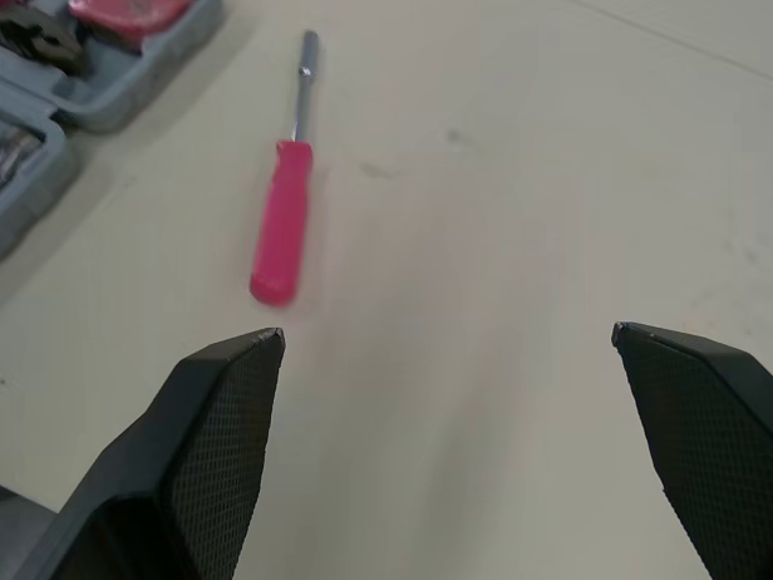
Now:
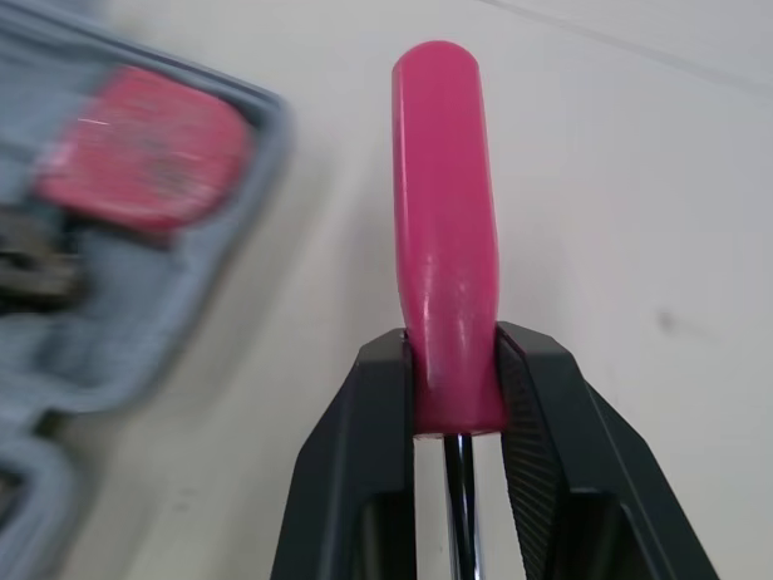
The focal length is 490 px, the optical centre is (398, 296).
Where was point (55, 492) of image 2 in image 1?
[58, 147]
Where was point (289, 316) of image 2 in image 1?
[204, 97]
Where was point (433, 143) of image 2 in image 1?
out of view
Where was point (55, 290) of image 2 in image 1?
[69, 56]
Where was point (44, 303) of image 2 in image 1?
[62, 62]
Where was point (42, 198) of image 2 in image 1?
[67, 14]
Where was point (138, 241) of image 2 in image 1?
[120, 43]
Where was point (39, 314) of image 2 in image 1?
[59, 69]
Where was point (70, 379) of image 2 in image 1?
[72, 101]
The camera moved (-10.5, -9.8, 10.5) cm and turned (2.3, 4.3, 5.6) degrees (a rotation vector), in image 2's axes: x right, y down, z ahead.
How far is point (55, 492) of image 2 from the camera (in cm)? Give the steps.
Match in image 1: (58, 147)
Lens distortion: small
Without the rotation = (58, 147) rotated by (-2.3, -4.3, -5.6) degrees = (-9, 197)
Shift in y = 197 − 492 = -295 px
Pixels from centre = 197 − 296 = -99 px
Depth = (focal length × move down − pixels from centre × move ahead) ÷ shift = (490 × (-9.8) − (-99) × 10.5) ÷ (-295) = (-4802 − (-1039.5)) ÷ (-295) = -3762.5 ÷ (-295) = 12.8 cm
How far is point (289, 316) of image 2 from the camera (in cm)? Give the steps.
Match in image 1: (204, 97)
Lens distortion: small
Without the rotation = (204, 97) rotated by (-2.3, -4.3, -5.6) degrees = (145, 135)
Shift in y = 135 − 316 = -181 px
Pixels from centre = 135 − 296 = -161 px
Depth = (focal length × move down − pixels from centre × move ahead) ÷ shift = (490 × (-9.8) − (-161) × 10.5) ÷ (-181) = (-4802 − (-1690.5)) ÷ (-181) = -3111.5 ÷ (-181) = 17.2 cm
